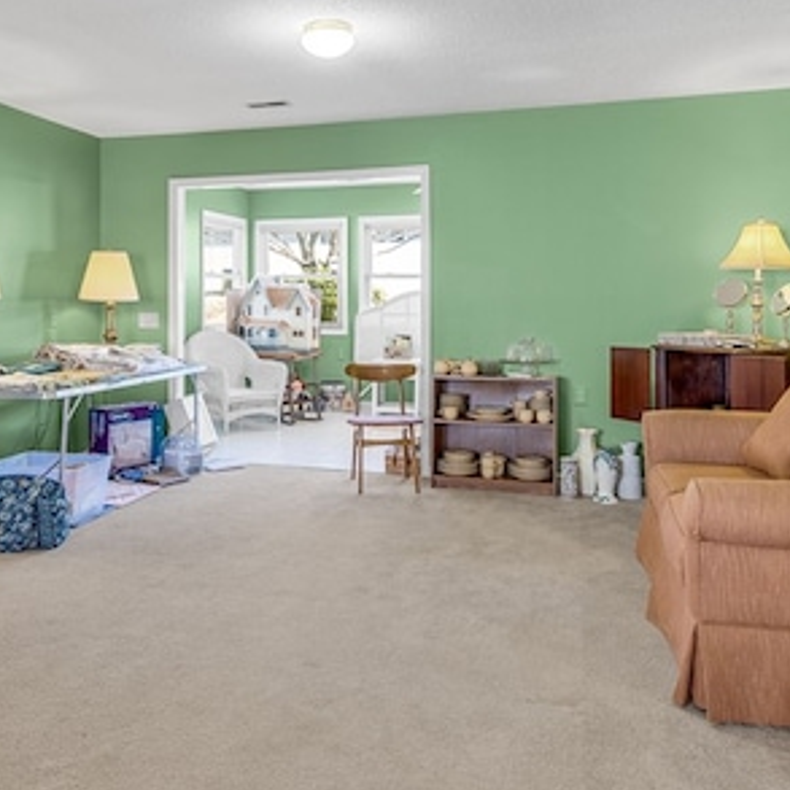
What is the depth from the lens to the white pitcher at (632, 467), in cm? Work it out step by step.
Edge pixels: (633, 441), (629, 501)
Real span across the line of sight ~ 37.0 cm
Apparent span = sqrt((633 - 629)**2 + (501 - 441)**2) = 60 px
Focal length ~ 790 px
Depth = focal length * real span / apparent span = 790 * 37.0 / 60 = 487.2 cm
